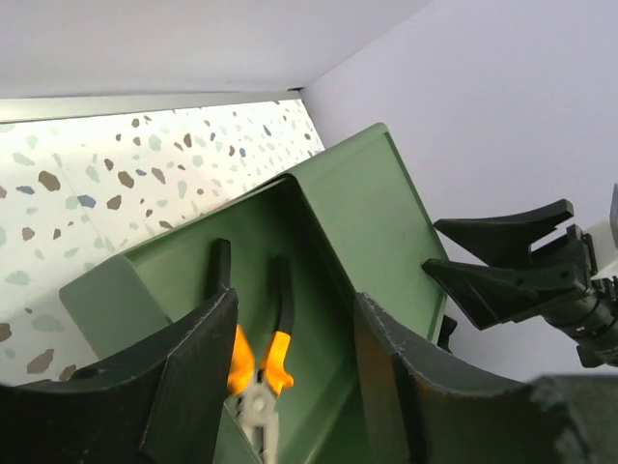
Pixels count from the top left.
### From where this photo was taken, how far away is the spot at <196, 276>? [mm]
That's 230mm.

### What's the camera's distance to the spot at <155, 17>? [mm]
Around 327mm.

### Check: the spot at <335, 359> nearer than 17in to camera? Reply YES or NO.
YES

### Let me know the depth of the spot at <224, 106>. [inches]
Maybe 21.6in.

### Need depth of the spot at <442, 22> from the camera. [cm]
65.4cm, roughly.

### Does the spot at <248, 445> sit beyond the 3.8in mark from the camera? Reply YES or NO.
YES

